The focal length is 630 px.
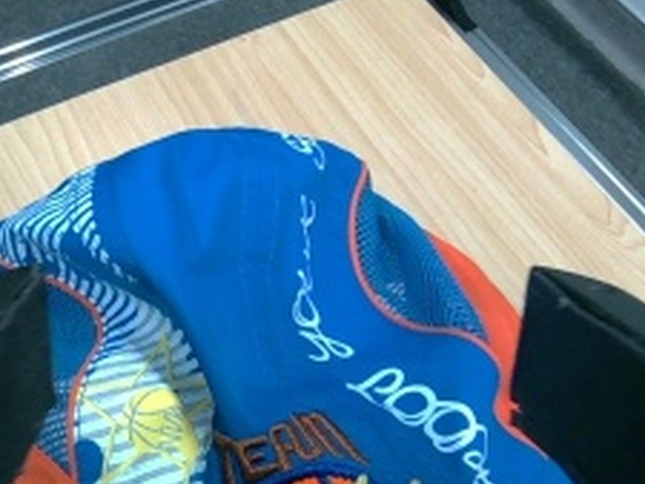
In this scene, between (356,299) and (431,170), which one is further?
(431,170)

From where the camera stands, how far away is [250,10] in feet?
4.680

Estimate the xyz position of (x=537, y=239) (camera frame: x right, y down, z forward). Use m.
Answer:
(0.154, -0.002, 0.483)

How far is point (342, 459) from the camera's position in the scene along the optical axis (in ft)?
0.387

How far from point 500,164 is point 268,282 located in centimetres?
39.4

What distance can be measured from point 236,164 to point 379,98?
0.382m

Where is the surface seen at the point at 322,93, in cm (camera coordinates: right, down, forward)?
(-0.2, -12.1, 51.6)

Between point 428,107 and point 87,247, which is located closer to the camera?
point 87,247

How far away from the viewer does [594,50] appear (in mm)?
1507

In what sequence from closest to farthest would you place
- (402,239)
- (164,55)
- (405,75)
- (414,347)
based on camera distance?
1. (414,347)
2. (402,239)
3. (405,75)
4. (164,55)

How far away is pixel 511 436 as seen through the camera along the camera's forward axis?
0.154m

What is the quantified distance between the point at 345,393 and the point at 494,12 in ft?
5.044

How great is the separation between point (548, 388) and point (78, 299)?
11.3 cm

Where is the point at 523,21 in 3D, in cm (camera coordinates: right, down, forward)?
(45.0, -50.4, 151.8)

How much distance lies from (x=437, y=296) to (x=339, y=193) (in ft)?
0.137

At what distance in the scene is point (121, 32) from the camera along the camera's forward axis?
132.0cm

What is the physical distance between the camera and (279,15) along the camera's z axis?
56.37 inches

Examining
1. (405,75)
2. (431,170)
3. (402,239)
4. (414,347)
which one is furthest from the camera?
(405,75)

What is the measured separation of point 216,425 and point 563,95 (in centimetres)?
144.1

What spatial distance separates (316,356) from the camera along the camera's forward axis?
5.93 inches

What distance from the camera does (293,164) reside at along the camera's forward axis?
0.176 metres

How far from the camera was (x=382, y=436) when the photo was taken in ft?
0.423

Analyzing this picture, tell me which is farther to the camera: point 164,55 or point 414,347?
point 164,55
